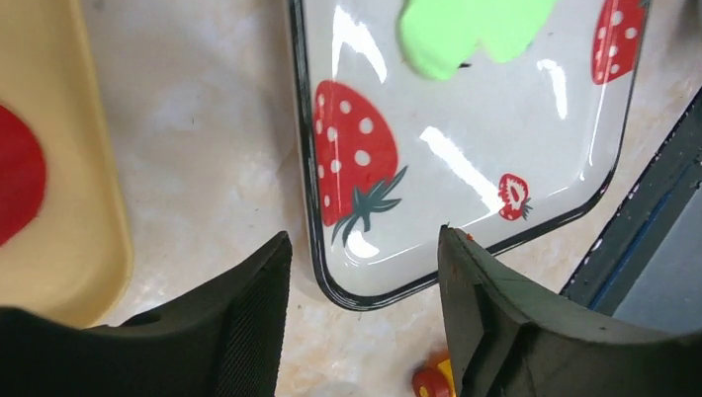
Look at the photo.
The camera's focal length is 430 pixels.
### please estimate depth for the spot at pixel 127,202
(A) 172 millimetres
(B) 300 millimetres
(A) 172 millimetres

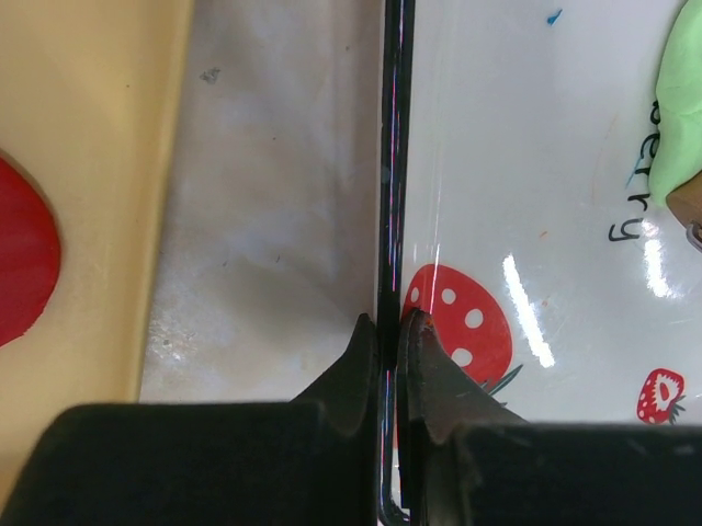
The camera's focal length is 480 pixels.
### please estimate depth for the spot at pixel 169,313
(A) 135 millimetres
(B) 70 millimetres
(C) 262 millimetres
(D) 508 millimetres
(A) 135 millimetres

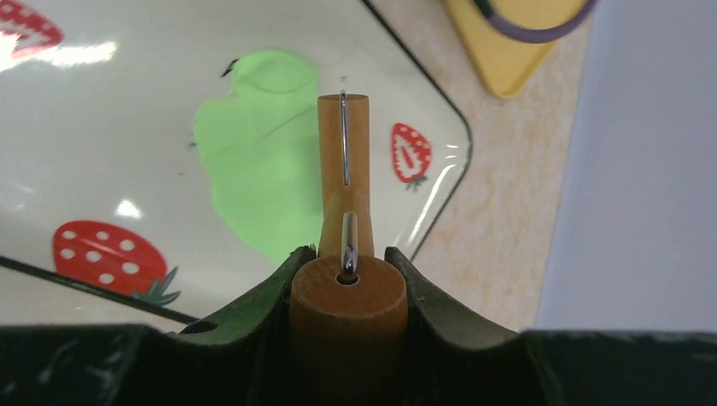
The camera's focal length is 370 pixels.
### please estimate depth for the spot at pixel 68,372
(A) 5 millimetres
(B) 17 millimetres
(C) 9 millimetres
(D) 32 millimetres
(D) 32 millimetres

